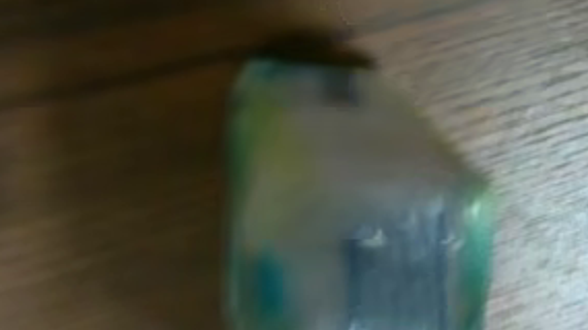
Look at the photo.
Between pixel <562, 310> and pixel <543, 95>, what's closest to the camera?
Answer: Pixel <543, 95>.
I need to know: is pixel <318, 174> over 3.5 cm from the camera? Yes or no?
Answer: Yes.
I want to know how far pixel <360, 97> is from the camera.
Answer: 10.7 cm.
From this vantage point, how far off is pixel <44, 176>?
Answer: 12.3 cm.
